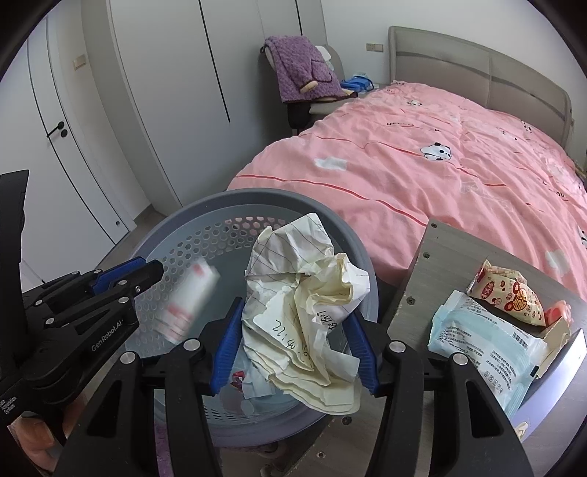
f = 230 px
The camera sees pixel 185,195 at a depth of 1.15 m.
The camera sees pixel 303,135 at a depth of 0.63 m.
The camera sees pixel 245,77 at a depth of 1.11 m.
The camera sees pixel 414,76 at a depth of 1.32 m.
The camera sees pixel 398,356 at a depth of 0.07 m.
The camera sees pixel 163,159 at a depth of 0.95 m.
